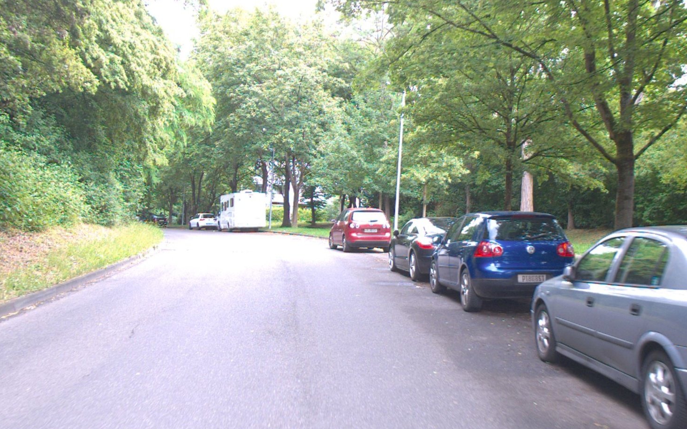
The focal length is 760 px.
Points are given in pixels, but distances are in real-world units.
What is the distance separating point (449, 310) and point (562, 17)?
4.48 meters

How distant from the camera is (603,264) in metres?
6.67

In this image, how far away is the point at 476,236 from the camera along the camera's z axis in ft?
37.8

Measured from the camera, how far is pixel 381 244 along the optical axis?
27010 mm

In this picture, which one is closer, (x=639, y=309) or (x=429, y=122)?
(x=639, y=309)

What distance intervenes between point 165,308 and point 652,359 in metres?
8.04

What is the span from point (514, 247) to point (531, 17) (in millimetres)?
3160

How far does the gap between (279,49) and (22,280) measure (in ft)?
140

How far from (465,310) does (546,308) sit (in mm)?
3915

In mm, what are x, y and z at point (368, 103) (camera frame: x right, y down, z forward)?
(1344, -5560, 39836)

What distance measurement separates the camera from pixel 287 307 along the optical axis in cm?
1196

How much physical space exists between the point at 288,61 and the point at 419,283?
38.0 m

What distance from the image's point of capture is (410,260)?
1636 cm

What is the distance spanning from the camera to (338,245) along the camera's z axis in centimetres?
2957

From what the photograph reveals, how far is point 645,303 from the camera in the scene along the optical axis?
5.62 meters

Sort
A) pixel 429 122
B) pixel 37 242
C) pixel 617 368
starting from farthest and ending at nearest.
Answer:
pixel 429 122
pixel 37 242
pixel 617 368

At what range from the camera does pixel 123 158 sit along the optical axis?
31799 millimetres

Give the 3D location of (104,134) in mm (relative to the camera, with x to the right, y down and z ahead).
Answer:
(-9513, -3030, 30304)

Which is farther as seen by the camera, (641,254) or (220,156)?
(220,156)

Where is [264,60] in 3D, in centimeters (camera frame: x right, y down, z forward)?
(-628, -1166, 6013)

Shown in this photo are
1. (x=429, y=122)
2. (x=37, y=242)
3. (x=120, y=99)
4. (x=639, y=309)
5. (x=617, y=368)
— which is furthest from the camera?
(x=120, y=99)

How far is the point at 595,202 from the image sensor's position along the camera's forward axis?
124ft
